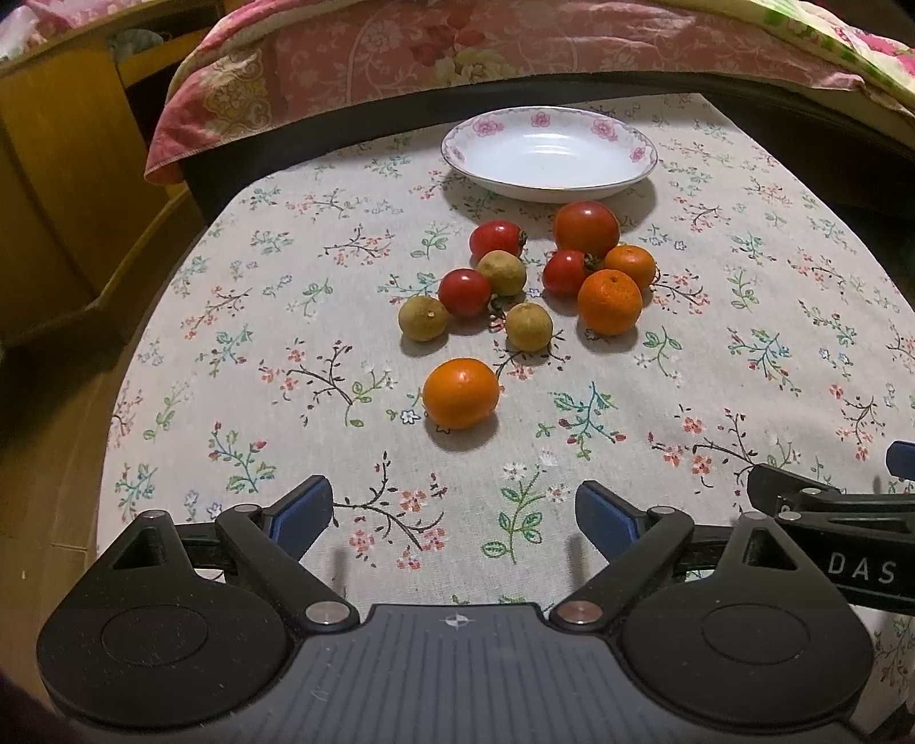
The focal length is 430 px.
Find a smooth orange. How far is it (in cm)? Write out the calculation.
Position in the image: (462, 388)
Opposite edges: (426, 410), (495, 375)
Apparent span = √((495 − 426)² + (410 − 375)²) = 77 px
Actual span ≈ 3.4 cm
Depth = focal length × actual span / apparent span = 430 × 3.4 / 77 = 19.0 cm
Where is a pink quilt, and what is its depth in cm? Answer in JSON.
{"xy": [287, 68], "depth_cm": 33.9}
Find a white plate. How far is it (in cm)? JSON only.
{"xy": [529, 153], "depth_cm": 34.9}
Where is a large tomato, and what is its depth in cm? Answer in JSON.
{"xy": [583, 225], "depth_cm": 23.8}
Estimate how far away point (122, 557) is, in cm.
6.4
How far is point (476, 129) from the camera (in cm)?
35.0
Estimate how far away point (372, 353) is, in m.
0.235
